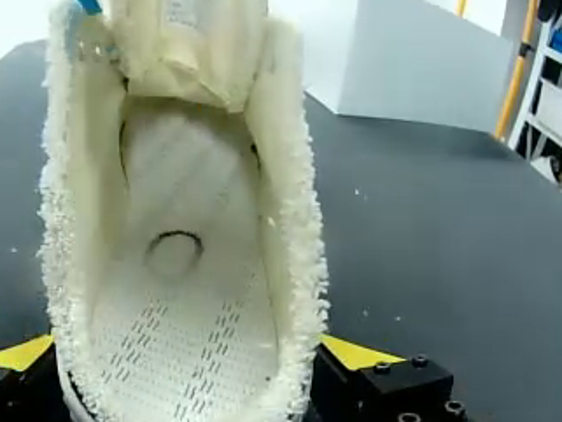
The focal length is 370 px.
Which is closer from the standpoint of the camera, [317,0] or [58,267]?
[58,267]

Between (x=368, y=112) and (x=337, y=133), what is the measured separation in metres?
0.083

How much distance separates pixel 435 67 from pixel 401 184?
20.0cm

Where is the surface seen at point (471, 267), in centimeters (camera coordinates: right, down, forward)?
(11.9, 3.3, 20.3)

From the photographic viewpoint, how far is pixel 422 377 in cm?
7.6

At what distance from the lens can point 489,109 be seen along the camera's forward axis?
0.461 m

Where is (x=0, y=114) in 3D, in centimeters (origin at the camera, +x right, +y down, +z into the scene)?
(-22.9, -8.4, 23.7)

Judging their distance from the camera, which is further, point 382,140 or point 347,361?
point 382,140

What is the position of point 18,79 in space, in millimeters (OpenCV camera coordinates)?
(-282, -151, 315)

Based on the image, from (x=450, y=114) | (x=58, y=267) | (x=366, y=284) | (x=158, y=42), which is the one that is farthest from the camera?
(x=450, y=114)

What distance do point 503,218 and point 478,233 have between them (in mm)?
55

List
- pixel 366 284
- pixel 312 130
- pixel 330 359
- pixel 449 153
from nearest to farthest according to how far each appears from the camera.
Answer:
pixel 330 359, pixel 366 284, pixel 312 130, pixel 449 153

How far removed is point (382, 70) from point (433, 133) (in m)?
0.095

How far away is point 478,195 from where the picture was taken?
0.952 feet

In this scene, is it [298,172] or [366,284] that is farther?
[366,284]

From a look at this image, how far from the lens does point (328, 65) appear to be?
1.203 ft

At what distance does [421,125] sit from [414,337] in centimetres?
31.7

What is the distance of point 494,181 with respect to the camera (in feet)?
1.087

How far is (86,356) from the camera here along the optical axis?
6.5 centimetres

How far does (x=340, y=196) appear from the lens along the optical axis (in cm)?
23.2

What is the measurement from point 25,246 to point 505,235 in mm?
308

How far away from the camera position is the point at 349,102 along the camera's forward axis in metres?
0.362

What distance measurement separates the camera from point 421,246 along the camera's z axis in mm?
207
